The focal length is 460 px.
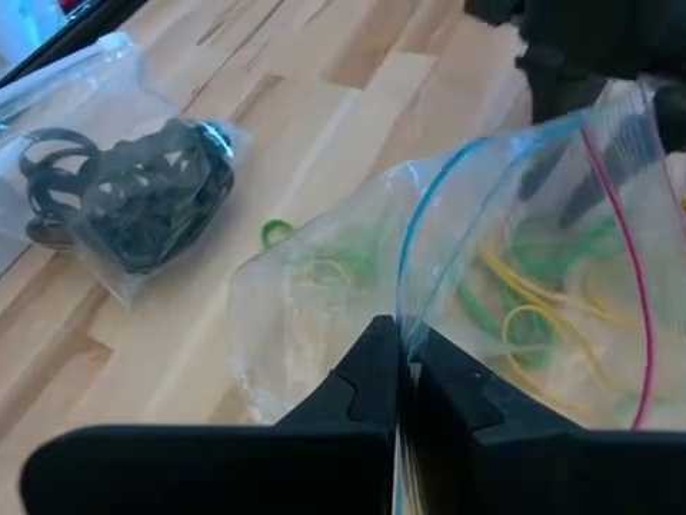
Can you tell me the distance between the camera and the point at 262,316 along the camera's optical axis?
0.852ft

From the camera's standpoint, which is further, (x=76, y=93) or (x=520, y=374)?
(x=76, y=93)

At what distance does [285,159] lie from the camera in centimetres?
32.6

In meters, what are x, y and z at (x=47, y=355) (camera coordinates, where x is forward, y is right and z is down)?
(0.265, -0.171, 0.057)

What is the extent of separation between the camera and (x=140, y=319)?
0.886 ft

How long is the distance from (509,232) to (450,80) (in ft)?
0.468

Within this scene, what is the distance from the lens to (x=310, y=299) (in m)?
0.261

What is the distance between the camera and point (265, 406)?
233 mm

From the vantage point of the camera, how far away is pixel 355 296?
0.850 ft

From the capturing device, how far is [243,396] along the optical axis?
0.238 metres

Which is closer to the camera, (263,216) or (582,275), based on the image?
(582,275)

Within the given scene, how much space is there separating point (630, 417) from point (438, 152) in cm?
18.9

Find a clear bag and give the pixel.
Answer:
[553,272]

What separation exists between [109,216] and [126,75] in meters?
0.123

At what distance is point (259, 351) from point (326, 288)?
5.1 centimetres

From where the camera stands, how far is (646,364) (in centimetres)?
22.1

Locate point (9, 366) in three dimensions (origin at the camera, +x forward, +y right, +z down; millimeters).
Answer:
(264, -193, 63)

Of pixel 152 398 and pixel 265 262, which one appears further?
pixel 265 262
